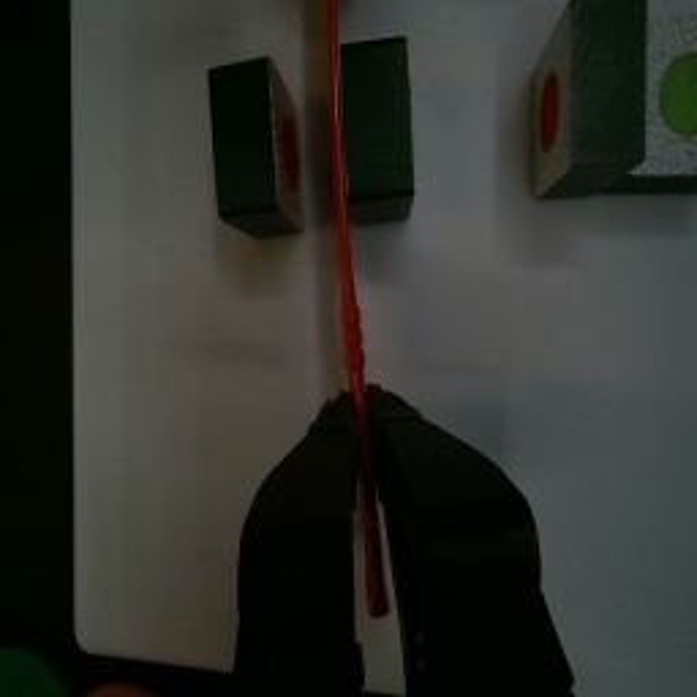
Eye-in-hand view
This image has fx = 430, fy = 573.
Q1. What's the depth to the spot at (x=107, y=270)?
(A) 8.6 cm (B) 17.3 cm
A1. B

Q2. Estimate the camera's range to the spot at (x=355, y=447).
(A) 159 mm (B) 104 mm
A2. B

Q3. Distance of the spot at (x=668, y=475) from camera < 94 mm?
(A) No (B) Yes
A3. A

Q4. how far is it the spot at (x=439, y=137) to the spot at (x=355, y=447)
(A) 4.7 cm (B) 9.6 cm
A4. B

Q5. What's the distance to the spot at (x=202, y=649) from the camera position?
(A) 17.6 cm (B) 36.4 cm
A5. A

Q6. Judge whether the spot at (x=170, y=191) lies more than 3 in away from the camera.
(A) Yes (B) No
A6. A

